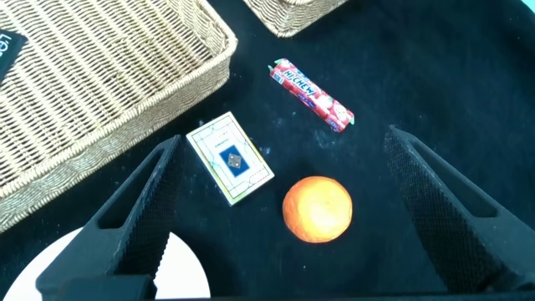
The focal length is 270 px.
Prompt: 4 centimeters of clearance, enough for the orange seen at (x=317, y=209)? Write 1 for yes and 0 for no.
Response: 0

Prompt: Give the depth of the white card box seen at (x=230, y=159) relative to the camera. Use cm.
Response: 30.9

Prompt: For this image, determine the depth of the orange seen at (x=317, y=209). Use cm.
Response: 26.1

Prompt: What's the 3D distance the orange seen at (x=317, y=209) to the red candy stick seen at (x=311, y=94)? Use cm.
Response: 16.0

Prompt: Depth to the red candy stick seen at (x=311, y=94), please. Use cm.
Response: 35.5

